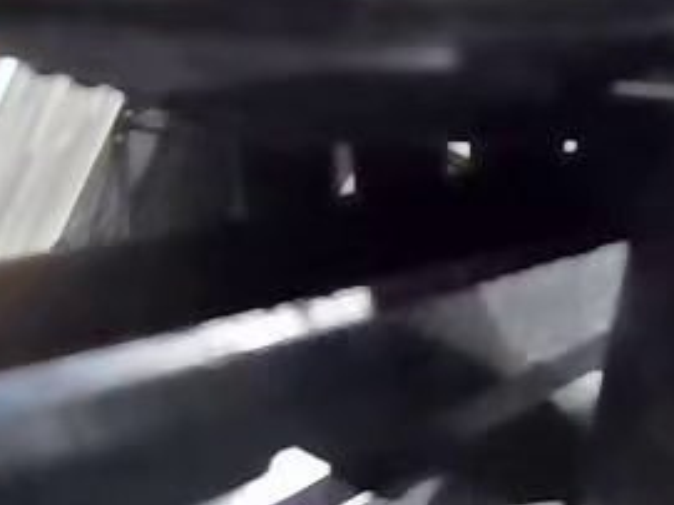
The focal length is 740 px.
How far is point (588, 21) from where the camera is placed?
5.0 cm

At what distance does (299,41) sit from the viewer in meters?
0.056

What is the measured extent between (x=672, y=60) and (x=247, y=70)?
0.032 m

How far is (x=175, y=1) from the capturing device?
0.179 feet

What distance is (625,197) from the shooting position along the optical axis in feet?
0.249

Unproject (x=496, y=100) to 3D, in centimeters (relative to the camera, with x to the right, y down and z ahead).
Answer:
(1.4, -1.3, 6.2)

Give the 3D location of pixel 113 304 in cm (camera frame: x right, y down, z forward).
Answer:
(-1.8, 0.5, 6.6)

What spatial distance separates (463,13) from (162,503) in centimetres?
4.9

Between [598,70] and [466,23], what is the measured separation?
12 mm

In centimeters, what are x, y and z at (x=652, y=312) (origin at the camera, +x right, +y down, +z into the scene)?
(2.6, 0.5, 5.9)

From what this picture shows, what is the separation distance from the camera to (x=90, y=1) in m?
0.056

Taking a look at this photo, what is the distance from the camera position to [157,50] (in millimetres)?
59

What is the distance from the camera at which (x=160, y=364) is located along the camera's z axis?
0.063 m

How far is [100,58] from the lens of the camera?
6.2cm

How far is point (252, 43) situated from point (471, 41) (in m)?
0.016

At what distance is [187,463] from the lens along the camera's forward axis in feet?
0.224
